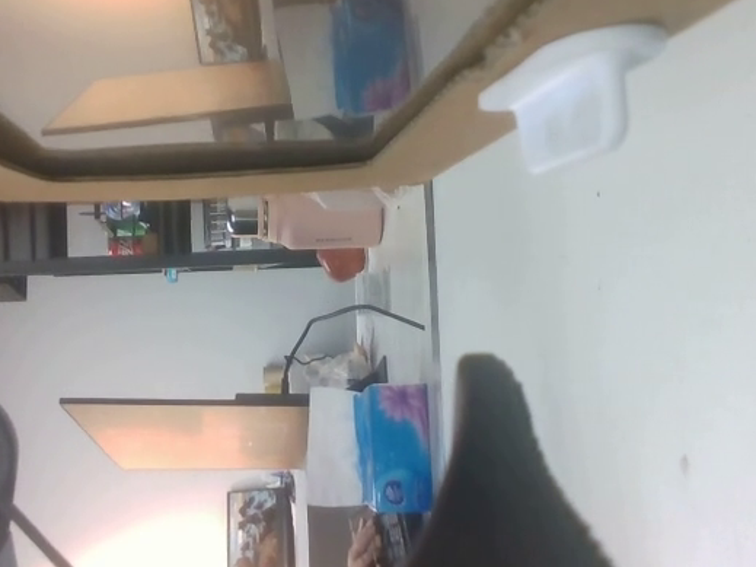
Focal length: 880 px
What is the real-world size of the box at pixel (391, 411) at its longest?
131 millimetres
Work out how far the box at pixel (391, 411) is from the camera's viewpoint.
938 millimetres
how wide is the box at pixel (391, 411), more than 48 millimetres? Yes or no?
yes
